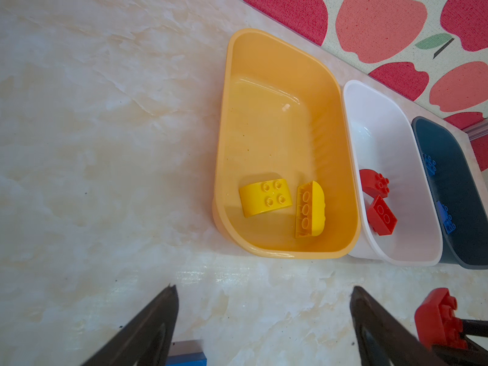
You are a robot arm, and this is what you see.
Prompt: is the white bin located at 385,148 farther from the camera than the yellow lego brick located at 263,196 or closer? one word please
Response: Farther.

Prompt: Quick check: is the yellow bin located at 283,130 within 0.1 metres of the fingertips on the gripper, as the crow flies? Return a boolean.
Response: False

Prompt: To reach the white bin located at 385,148, which way would the yellow lego brick located at 263,196 need to slide across the image, right or left?
Response: Right.

Prompt: In the frame, are the gripper jaws left or right of the red lego located at 382,220?
Response: Left.

